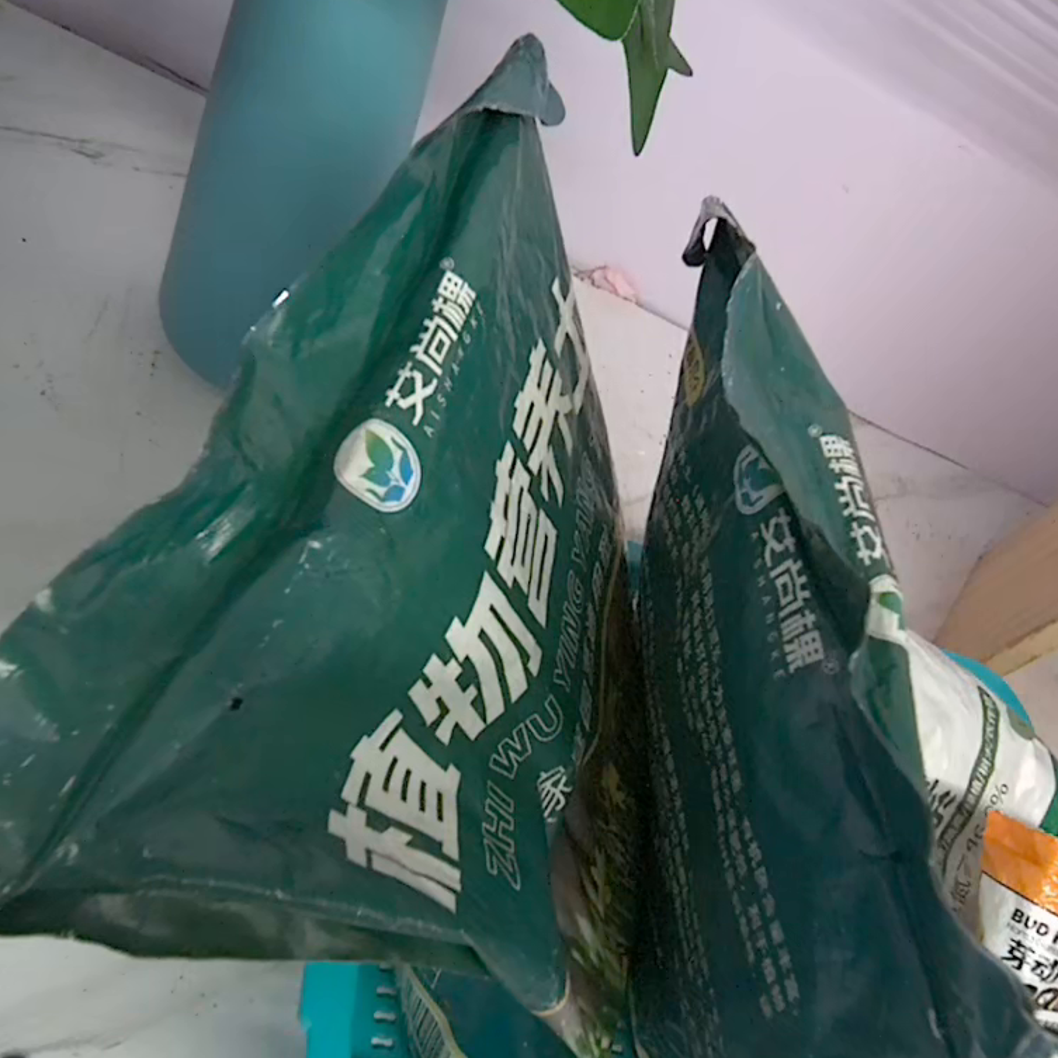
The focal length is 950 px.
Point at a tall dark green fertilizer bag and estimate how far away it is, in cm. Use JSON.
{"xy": [283, 746], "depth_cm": 16.1}
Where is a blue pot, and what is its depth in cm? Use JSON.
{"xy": [329, 44], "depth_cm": 34.7}
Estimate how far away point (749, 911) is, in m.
0.194
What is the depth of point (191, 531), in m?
0.160
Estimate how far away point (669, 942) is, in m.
0.236
